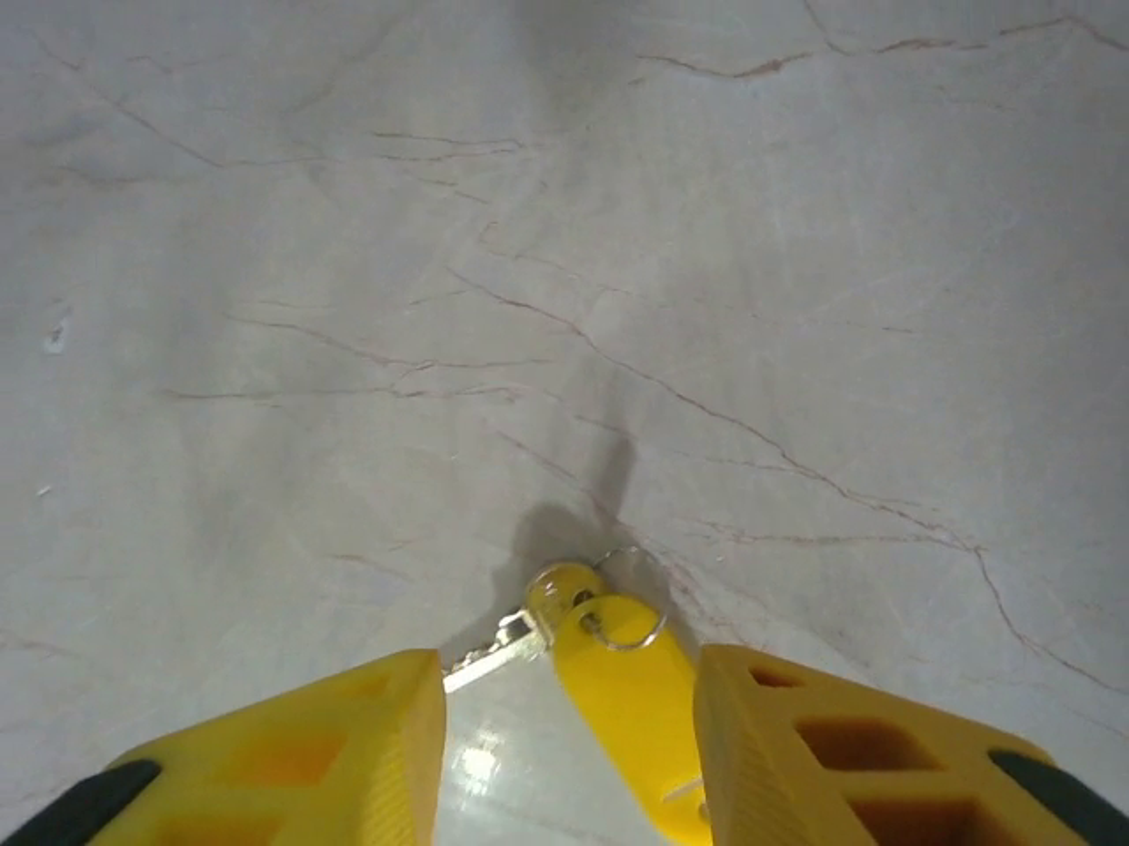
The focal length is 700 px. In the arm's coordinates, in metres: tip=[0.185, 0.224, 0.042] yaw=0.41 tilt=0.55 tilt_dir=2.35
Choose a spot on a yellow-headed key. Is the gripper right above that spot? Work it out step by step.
Yellow-headed key: at (627, 705)
Going straight down, the gripper lands at: (601, 635)
Error right in the image ≈ 0.004 m
Error up in the image ≈ -0.011 m
Image right, in the arm's axes = (cos(yaw), sin(yaw)) = (cos(0.41), sin(0.41)) = (0.917, 0.399)
Image up, in the arm's axes = (-sin(yaw), cos(yaw)) = (-0.399, 0.917)
Move = error right × image right + error up × image up = 0.004 × (0.917, 0.399) + (-0.011) × (-0.399, 0.917) = (0.008, -0.008) m
Target = tip + move = (0.185, 0.224) + (0.008, -0.008) = (0.193, 0.216) m
Length of the move = √(0.008² + (-0.008)²) = 0.011 m
Lined up (within 0.02 m)? 0.011 < 0.02, so yes
